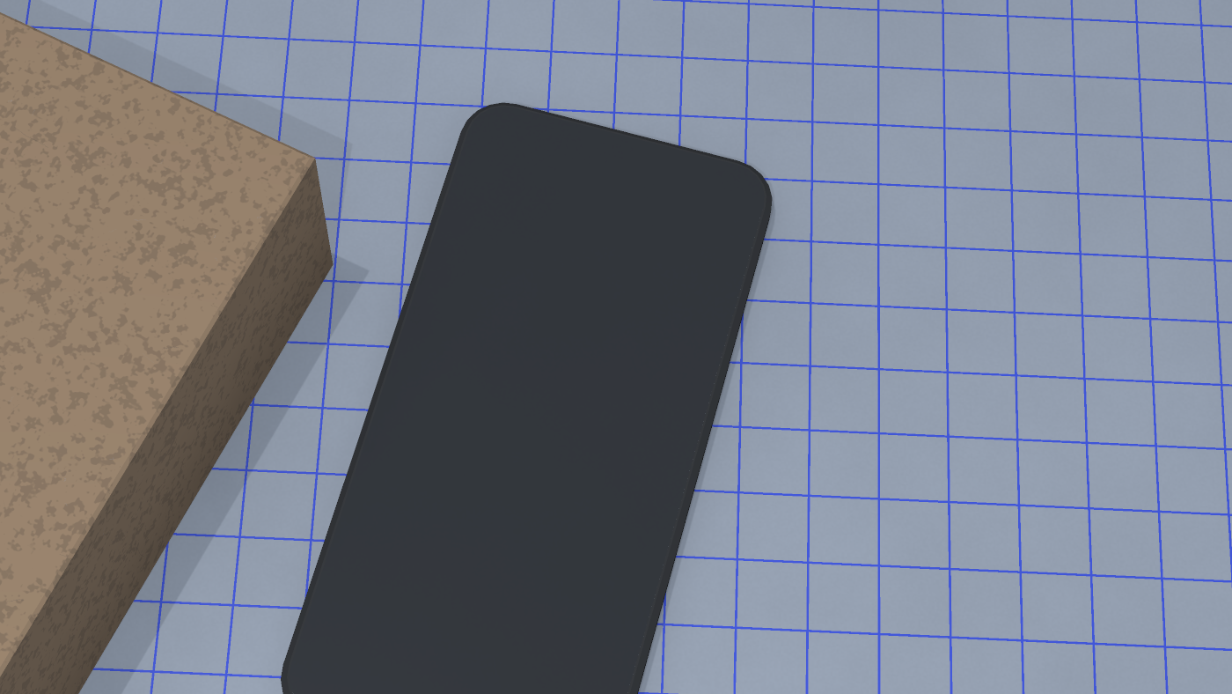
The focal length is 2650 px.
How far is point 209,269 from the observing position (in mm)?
571

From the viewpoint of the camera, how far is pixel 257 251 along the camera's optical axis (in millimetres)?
574

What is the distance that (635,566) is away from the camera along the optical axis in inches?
23.60

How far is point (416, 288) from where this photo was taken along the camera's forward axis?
0.625 m

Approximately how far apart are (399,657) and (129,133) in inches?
5.13

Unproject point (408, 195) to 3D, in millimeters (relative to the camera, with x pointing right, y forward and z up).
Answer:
(-50, 644, 37)

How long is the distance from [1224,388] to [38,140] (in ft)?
0.923

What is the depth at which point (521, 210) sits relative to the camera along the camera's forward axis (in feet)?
2.079

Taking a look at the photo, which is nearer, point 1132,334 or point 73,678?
point 73,678

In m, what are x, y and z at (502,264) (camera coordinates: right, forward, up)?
(-0.027, 0.628, 0.020)

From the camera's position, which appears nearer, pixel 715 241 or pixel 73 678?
pixel 73 678

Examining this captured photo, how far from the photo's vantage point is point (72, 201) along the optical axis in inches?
22.70

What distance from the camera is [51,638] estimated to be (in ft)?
1.825

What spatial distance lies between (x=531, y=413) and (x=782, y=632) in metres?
0.077

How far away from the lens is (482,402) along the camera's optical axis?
614 millimetres

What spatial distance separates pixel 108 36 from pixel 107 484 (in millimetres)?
152

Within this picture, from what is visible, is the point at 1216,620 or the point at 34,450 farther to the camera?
the point at 1216,620

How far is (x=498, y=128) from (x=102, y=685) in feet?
0.534

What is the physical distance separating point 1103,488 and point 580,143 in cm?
14.9

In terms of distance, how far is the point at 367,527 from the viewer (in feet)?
1.973

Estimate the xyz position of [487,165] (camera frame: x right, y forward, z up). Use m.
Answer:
(-0.031, 0.638, 0.044)
